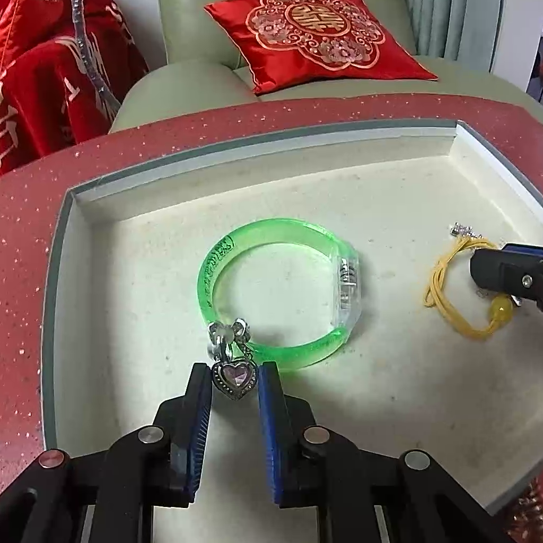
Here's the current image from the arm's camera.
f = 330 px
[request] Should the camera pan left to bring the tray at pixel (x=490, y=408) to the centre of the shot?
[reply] no
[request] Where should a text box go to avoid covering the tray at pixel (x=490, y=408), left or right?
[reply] left
